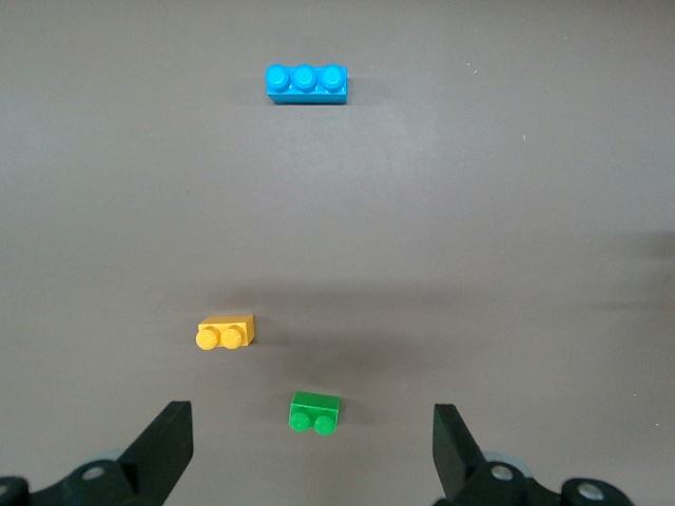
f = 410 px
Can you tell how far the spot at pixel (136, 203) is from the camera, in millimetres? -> 540
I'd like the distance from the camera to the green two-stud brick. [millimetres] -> 527
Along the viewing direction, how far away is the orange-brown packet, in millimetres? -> Not in this picture.
